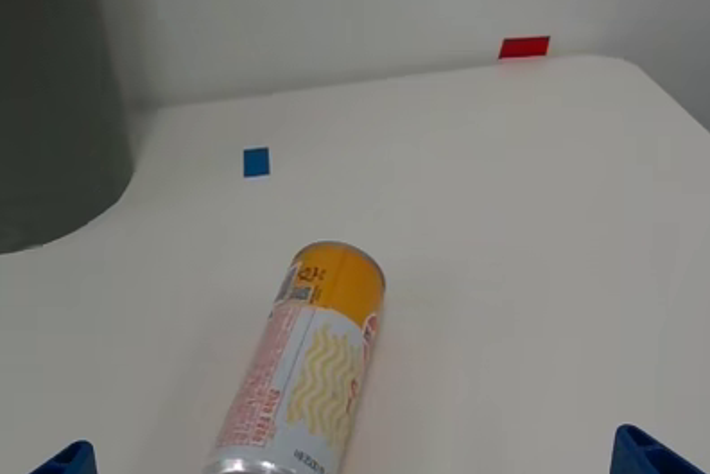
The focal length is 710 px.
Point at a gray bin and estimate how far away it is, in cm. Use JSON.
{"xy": [25, 112], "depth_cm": 39.8}
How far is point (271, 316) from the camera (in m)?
0.33
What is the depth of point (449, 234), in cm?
44.1
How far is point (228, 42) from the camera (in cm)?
57.1
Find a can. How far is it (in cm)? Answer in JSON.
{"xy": [285, 438], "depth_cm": 27.3}
